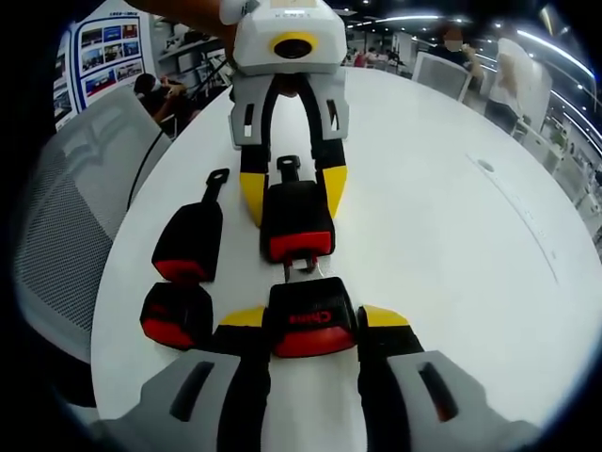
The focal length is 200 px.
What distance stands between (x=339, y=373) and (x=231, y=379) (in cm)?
8.2

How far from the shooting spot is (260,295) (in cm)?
13.8

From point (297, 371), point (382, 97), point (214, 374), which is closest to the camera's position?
point (214, 374)

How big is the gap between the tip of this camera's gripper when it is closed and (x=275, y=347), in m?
0.04

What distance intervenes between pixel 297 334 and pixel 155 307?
95 millimetres

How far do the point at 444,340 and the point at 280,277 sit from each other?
0.14m

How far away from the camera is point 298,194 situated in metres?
0.16

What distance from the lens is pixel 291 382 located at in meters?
0.10

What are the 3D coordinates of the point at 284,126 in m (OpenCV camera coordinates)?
(-0.040, -0.179, 0.332)

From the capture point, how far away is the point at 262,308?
0.11 meters

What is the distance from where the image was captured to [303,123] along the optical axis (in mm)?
338

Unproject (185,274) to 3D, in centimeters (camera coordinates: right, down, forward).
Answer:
(-9.3, 3.8, 13.0)

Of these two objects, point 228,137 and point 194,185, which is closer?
point 194,185

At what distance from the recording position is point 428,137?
0.31 metres

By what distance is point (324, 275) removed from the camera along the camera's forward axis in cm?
14.8

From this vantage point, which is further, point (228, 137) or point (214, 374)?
point (228, 137)

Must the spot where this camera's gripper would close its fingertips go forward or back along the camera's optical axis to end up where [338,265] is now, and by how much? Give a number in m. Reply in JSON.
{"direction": "forward", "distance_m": 0.029}

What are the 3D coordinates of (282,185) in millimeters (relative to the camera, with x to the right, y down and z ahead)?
(-21, -34, 174)

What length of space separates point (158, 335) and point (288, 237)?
0.12 meters

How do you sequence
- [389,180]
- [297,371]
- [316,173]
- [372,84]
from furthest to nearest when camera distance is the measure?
[372,84], [389,180], [316,173], [297,371]

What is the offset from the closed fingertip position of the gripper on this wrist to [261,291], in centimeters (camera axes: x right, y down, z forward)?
(-3.8, -1.2, 1.5)

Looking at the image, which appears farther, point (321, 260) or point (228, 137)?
point (228, 137)

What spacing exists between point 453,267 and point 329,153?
15.2 centimetres

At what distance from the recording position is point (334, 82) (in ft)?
0.40

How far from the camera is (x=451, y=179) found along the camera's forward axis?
23.0cm

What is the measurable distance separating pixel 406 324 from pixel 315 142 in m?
0.14

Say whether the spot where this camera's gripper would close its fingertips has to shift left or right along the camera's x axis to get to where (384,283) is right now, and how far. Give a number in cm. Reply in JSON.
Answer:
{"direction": "right", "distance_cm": 5.6}
